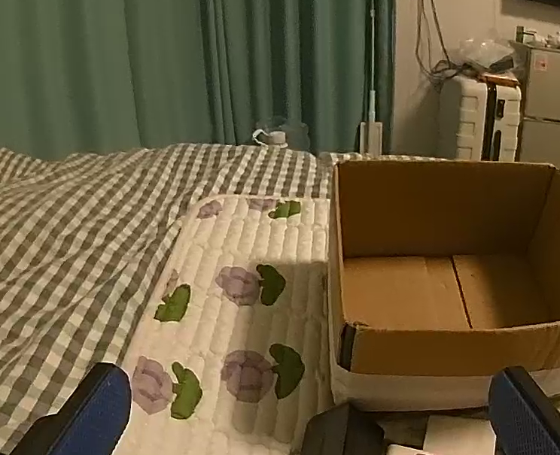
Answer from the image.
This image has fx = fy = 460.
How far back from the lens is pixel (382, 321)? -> 38.6 cm.
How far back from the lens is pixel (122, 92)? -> 142.9 cm.
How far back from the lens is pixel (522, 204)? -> 40.2 cm.
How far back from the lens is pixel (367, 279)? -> 42.8 cm.
